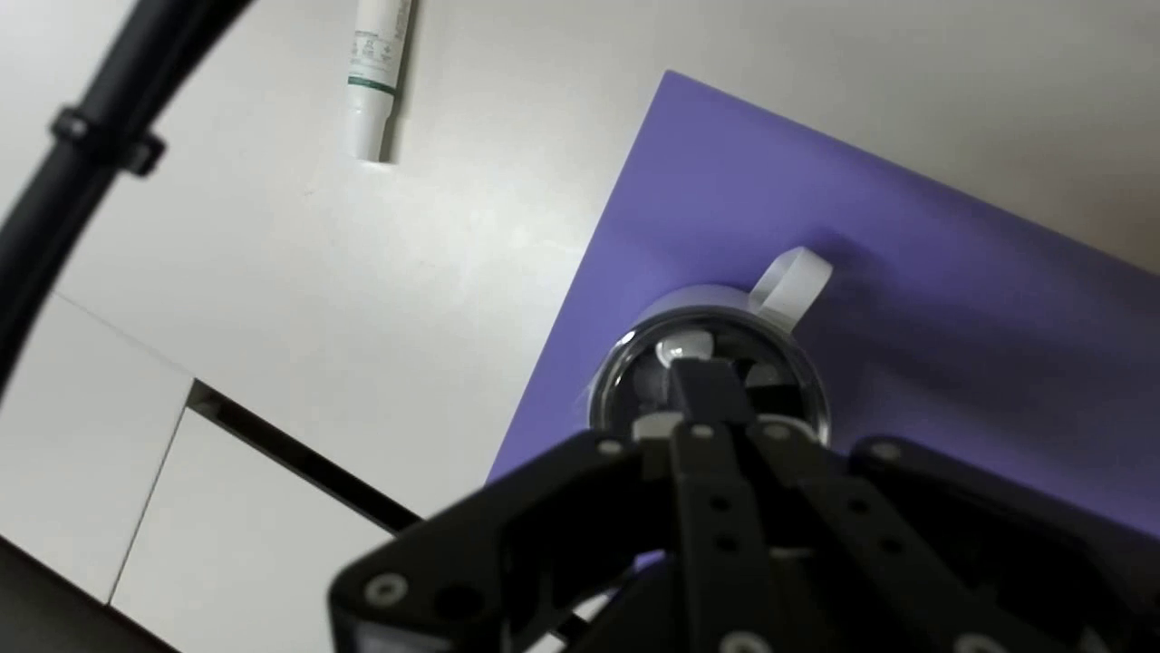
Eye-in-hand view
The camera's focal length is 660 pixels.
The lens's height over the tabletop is 33.7 centimeters.
